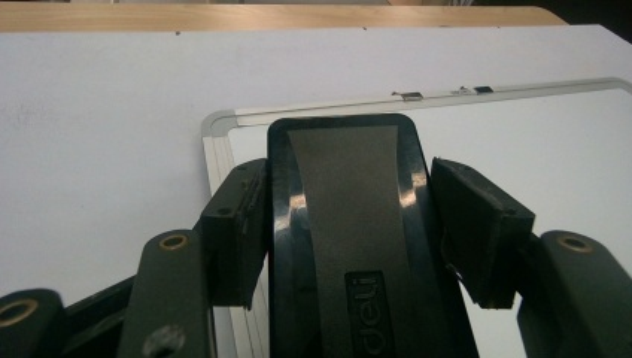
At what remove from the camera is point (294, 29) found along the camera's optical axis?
35.2 centimetres

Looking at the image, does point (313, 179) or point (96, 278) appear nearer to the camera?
point (313, 179)

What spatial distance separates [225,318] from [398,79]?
253 mm

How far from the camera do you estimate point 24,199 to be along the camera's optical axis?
177 millimetres

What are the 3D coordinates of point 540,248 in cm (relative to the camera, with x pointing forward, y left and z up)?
(6.4, -4.5, -1.4)

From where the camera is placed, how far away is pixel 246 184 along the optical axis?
0.08 m

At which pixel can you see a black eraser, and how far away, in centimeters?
(351,245), 8.2 centimeters

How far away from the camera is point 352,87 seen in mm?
286

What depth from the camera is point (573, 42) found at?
434 mm

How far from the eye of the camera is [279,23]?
1.169 ft

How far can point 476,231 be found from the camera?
7.5cm

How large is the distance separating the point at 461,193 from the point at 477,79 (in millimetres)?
296

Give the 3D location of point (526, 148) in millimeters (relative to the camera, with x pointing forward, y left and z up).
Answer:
(260, -172, 24)

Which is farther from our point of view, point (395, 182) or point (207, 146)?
point (207, 146)

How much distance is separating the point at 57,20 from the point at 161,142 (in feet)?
0.65

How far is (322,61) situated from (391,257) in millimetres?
261

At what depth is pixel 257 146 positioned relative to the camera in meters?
0.21

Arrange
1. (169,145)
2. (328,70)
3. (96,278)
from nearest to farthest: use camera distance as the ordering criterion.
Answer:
1. (96,278)
2. (169,145)
3. (328,70)
